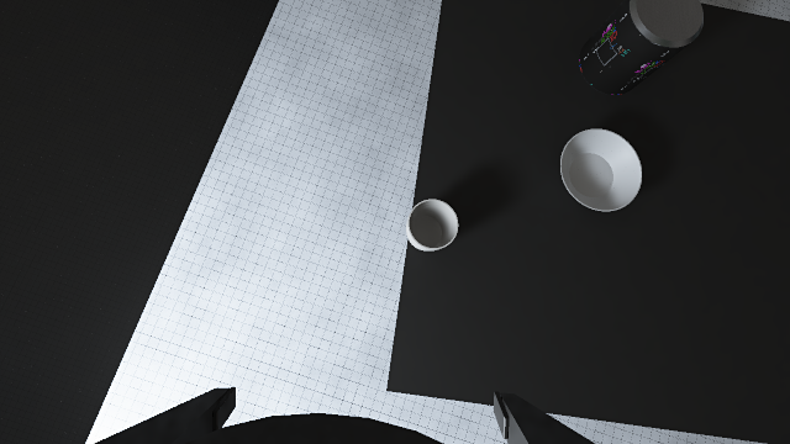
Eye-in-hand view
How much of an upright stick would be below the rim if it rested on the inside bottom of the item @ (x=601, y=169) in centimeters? 2.1 centimeters
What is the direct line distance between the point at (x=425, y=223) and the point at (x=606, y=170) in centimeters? 20.7 centimeters
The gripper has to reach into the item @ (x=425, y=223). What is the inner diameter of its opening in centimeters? 4.5 centimeters
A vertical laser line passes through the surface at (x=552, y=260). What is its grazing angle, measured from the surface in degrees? 90°
